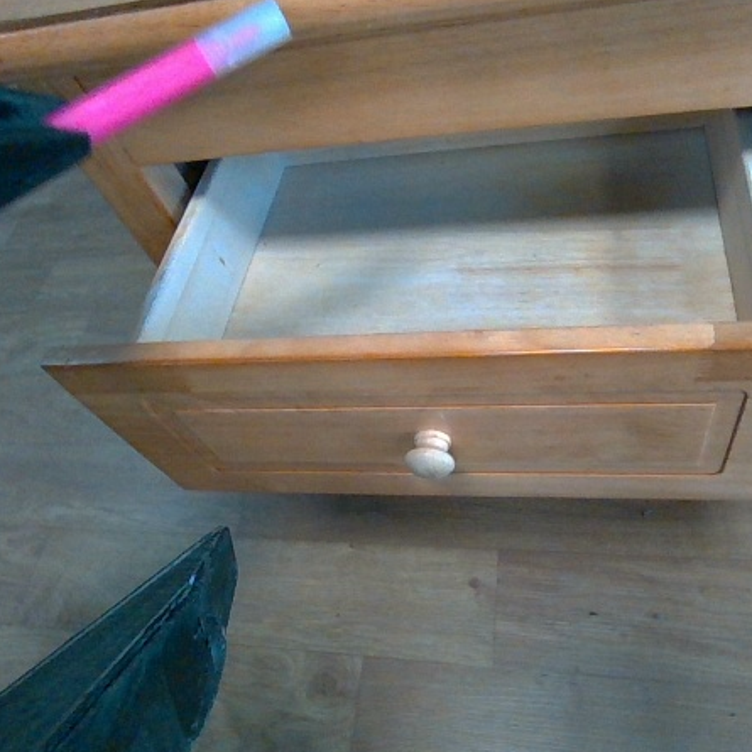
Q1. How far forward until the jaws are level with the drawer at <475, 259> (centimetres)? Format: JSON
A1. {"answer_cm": 36.0}

